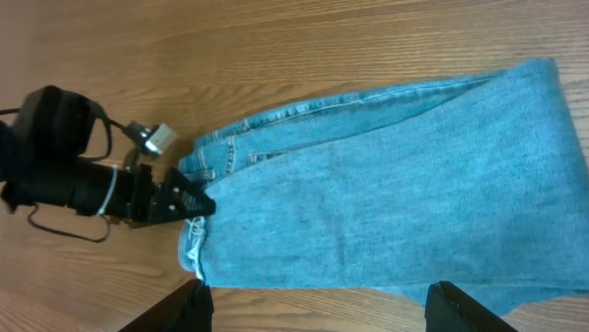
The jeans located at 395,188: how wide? The estimated width of the jeans located at 395,188 is 9.0 in.
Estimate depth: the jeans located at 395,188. The distance between the lens and the jeans located at 395,188 is 16.2 in.
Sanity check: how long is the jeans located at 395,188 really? The overall length of the jeans located at 395,188 works out to 17.8 in.
